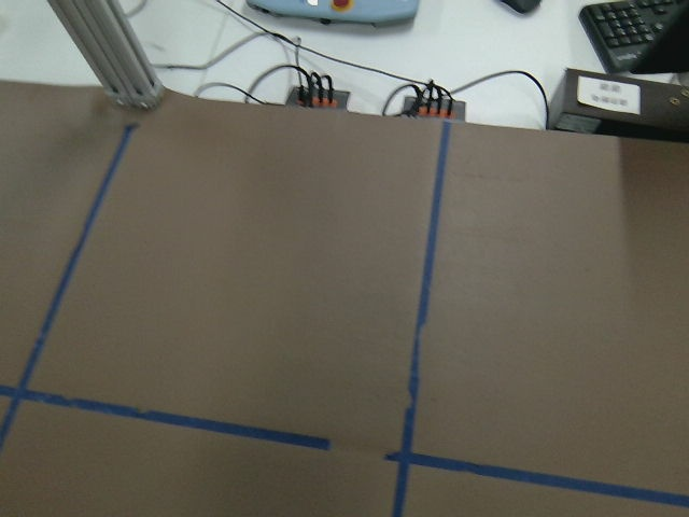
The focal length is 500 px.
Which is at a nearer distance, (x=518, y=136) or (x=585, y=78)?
(x=518, y=136)

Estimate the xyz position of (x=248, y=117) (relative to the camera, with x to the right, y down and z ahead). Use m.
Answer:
(-0.125, -0.178, 0.639)

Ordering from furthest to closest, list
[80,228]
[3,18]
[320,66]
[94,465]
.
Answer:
[3,18]
[320,66]
[80,228]
[94,465]

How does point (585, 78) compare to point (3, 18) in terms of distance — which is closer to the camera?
point (585, 78)

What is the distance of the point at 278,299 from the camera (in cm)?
53.6

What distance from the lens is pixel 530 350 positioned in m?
0.50

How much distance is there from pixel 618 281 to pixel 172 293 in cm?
47.9

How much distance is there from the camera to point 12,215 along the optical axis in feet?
1.95

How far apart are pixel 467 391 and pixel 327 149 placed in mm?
326

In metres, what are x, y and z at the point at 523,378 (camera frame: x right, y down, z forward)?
(0.176, 0.120, 0.491)

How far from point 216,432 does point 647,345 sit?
1.432ft

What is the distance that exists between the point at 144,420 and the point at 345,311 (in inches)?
8.88

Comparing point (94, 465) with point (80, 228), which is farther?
point (80, 228)

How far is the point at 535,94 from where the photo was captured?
763 millimetres

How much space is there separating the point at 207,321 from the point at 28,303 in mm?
203

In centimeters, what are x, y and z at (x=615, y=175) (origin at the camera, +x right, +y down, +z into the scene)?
(31.5, -9.6, 58.1)

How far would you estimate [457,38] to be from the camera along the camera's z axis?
32.25 inches

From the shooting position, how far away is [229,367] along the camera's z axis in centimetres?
50.8

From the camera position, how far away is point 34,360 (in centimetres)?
52.0

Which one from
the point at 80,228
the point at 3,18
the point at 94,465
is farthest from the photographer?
the point at 3,18

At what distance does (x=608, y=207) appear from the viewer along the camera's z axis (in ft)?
1.85

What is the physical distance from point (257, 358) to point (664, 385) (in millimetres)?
403

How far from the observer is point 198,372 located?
1.664 feet
